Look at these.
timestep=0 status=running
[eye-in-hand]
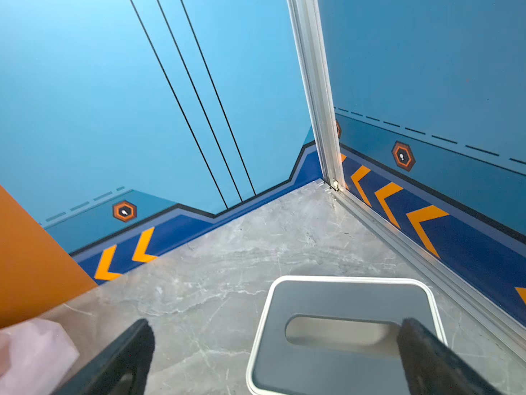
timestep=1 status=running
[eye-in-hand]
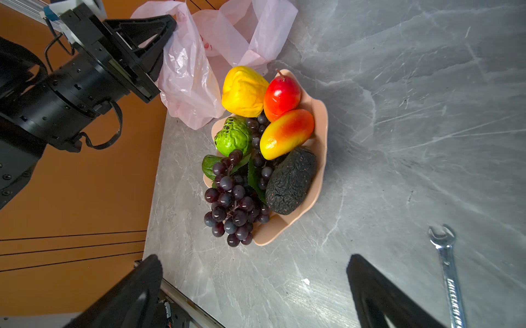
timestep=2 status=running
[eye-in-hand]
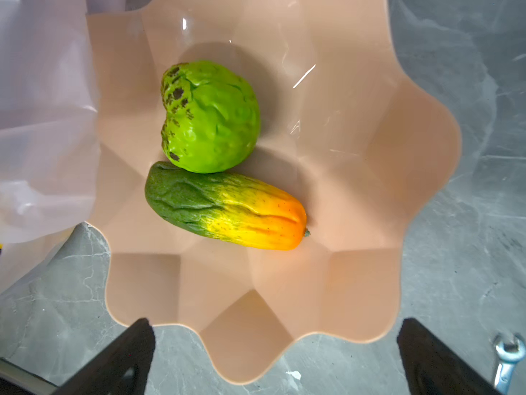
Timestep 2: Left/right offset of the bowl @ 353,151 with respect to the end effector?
5.4 centimetres right
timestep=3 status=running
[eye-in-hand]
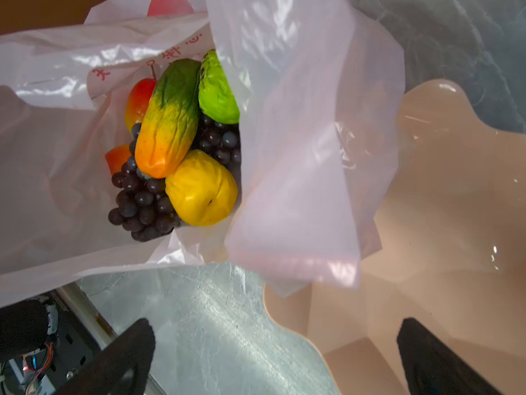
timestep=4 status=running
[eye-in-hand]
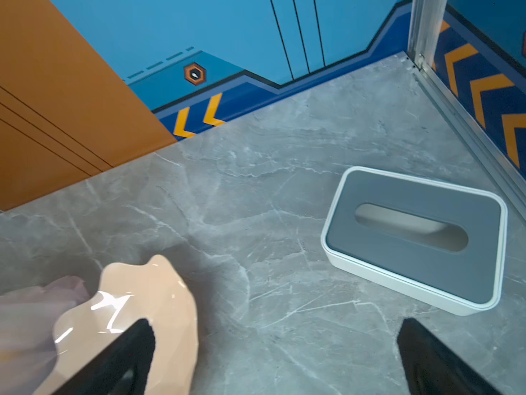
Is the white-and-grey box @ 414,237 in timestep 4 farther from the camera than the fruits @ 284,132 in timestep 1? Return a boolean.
True
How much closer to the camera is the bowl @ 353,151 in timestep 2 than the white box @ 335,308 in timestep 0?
9.6 centimetres
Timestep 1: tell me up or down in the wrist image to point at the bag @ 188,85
Up
